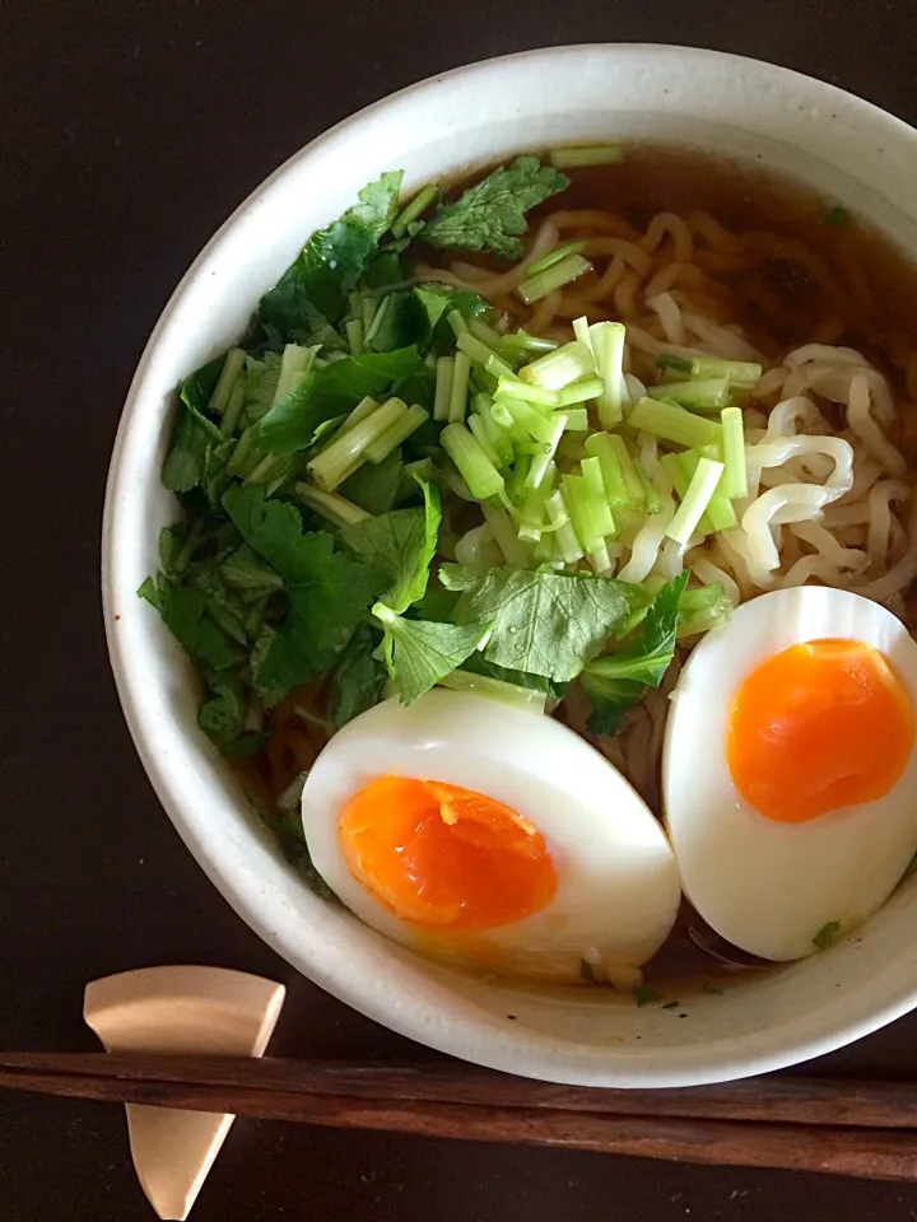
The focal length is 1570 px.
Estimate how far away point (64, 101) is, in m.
0.26
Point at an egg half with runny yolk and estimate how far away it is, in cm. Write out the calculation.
Location: (488, 839)
Opposite edges: (315, 768), (674, 913)
Size in the image = sqrt((674 - 315)^2 + (913 - 768)^2) = 387 px
True size ≈ 5.6 cm
Depth = focal length * true size / size in the image = 1570 * 5.6 / 387 = 22.7 cm
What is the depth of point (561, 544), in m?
0.23
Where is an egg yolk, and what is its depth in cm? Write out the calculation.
Location: (445, 853)
Opposite edges: (340, 817), (554, 891)
Size in the image = sqrt((554 - 340)^2 + (891 - 817)^2) = 226 px
True size ≈ 3.3 cm
Depth = focal length * true size / size in the image = 1570 * 3.3 / 226 = 22.9 cm
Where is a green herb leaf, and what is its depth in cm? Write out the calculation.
Location: (307, 587)
Opposite edges: (259, 488), (327, 668)
Size in the image = sqrt((327 - 259)^2 + (668 - 488)^2) = 192 px
True size ≈ 2.8 cm
Depth = focal length * true size / size in the image = 1570 * 2.8 / 192 = 22.9 cm
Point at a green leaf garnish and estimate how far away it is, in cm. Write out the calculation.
Location: (634, 662)
Opposite edges: (590, 728), (688, 573)
Size in the image = sqrt((688 - 590)^2 + (728 - 573)^2) = 183 px
True size ≈ 2.7 cm
Depth = focal length * true size / size in the image = 1570 * 2.7 / 183 = 23.2 cm
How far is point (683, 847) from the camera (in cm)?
23.1
